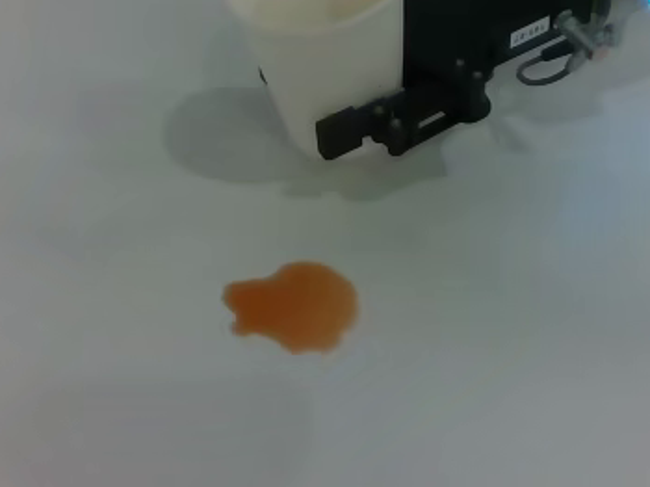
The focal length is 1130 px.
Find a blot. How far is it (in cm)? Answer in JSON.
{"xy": [303, 307], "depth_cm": 44.9}
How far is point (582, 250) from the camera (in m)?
0.50
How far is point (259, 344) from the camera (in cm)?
43.1
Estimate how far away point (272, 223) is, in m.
0.48
